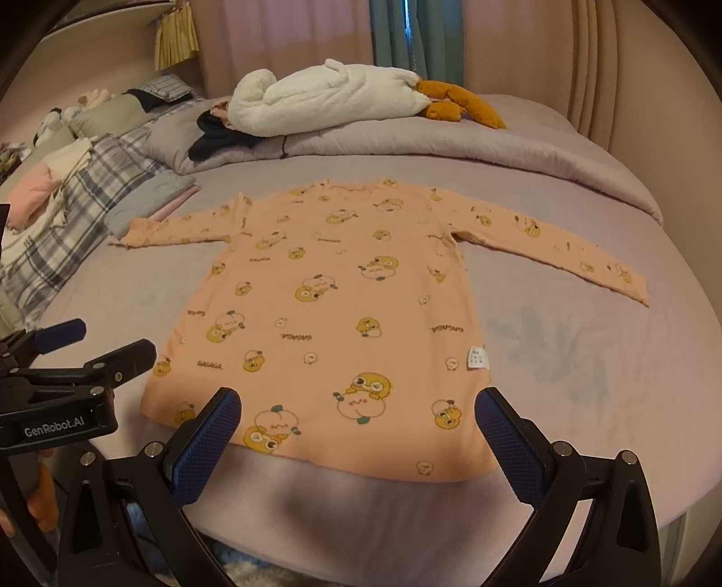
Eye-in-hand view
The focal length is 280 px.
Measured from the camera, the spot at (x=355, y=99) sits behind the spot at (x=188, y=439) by 0.469 metres.
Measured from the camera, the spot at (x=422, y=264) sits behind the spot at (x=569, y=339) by 0.090 metres.
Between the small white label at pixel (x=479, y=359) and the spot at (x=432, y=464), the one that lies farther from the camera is the small white label at pixel (x=479, y=359).
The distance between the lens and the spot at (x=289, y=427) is 0.210 metres.
